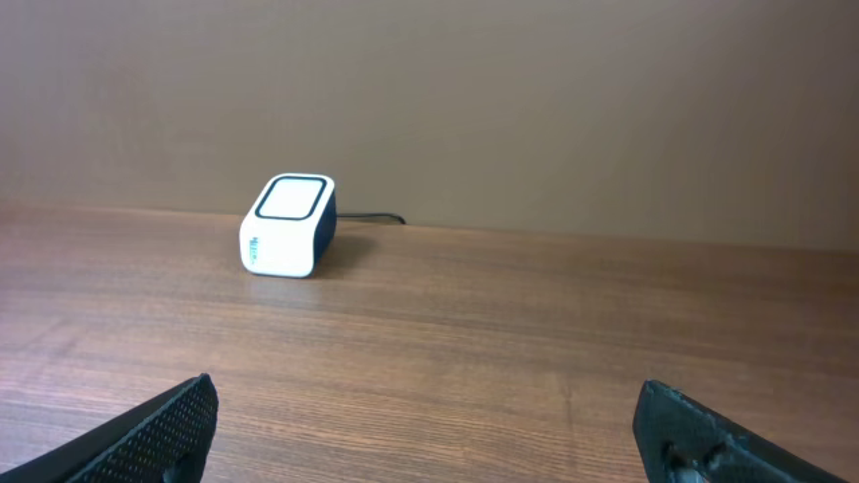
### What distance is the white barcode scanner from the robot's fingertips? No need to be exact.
43 cm

